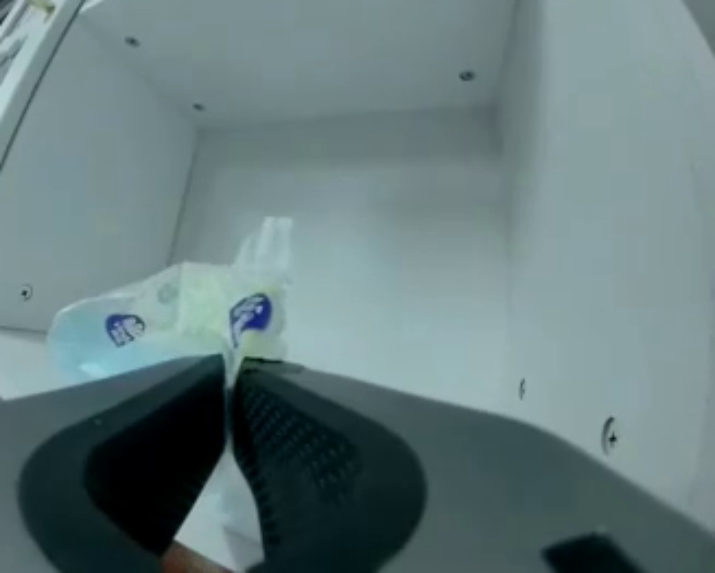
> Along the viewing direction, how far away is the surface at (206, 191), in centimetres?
37.8 cm.
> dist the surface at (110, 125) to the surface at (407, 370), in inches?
15.2 in.
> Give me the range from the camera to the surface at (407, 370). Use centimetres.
33.4 cm.
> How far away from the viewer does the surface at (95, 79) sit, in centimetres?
20.6 cm.
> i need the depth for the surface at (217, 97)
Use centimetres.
31.4 cm.
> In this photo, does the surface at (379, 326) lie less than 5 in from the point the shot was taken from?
No.
